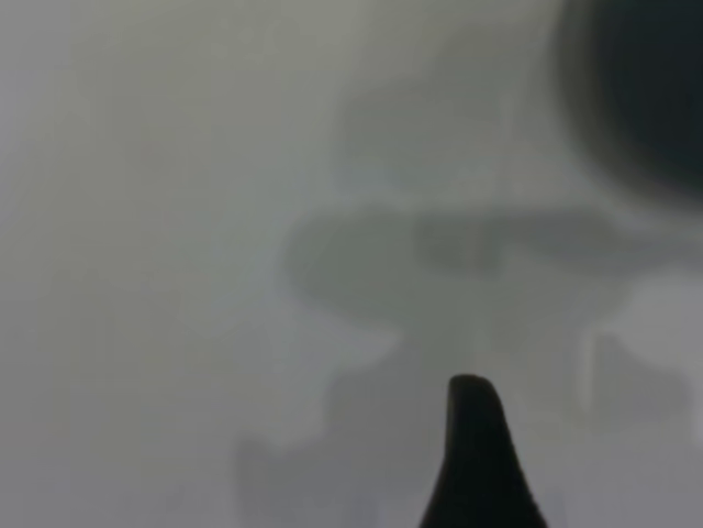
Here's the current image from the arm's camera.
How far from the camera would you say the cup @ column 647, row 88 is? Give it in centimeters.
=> 19.0
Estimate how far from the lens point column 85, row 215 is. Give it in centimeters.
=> 21.0
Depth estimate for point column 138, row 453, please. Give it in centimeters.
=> 21.3
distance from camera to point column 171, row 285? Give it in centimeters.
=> 20.8
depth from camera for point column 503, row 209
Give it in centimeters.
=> 19.6
